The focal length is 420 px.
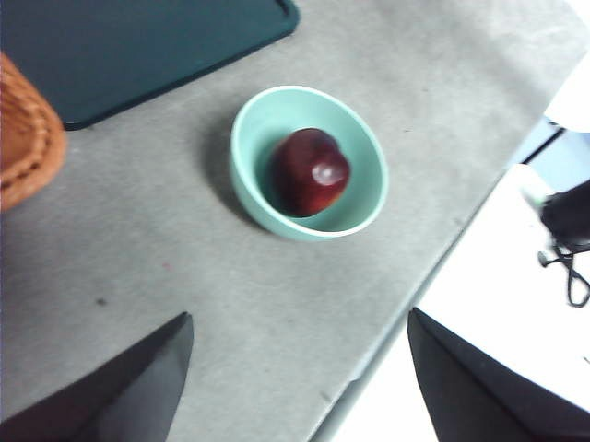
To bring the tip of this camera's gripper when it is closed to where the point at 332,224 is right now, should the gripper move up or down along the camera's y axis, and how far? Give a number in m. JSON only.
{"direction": "up", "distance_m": 0.028}

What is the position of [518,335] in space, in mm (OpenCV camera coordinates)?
(196, 104, 382)

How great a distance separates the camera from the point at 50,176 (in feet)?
0.696

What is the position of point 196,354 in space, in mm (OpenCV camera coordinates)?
(-66, 84, 264)

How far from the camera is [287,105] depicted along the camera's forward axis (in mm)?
323

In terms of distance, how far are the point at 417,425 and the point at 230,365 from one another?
0.478ft

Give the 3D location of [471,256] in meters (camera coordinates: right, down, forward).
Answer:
(0.160, 0.033, 0.396)

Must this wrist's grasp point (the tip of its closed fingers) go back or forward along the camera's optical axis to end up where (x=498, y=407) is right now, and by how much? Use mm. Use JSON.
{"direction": "back", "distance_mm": 48}

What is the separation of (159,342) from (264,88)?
309 millimetres

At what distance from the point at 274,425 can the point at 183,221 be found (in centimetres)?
14.8

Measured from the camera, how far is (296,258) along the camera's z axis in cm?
32.2

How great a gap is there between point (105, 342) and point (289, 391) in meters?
0.119

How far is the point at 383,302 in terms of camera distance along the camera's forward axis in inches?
13.37

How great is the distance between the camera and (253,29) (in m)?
0.388

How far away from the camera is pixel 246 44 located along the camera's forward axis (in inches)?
14.79

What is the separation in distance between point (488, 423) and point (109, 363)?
0.257ft

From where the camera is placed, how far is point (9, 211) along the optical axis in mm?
250

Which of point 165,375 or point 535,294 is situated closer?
point 165,375

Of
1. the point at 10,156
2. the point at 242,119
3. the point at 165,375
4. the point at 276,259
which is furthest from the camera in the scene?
the point at 276,259

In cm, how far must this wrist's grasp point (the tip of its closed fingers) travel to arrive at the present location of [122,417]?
5.5

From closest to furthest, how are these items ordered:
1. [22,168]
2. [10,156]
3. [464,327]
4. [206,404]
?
[22,168]
[10,156]
[206,404]
[464,327]

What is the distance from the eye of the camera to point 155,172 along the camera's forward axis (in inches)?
11.76

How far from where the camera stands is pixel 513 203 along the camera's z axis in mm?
450

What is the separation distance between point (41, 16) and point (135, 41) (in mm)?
65

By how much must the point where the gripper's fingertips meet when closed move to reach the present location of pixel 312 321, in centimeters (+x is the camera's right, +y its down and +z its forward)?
(0.6, 4.4, 18.3)

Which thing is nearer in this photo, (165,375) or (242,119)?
(165,375)
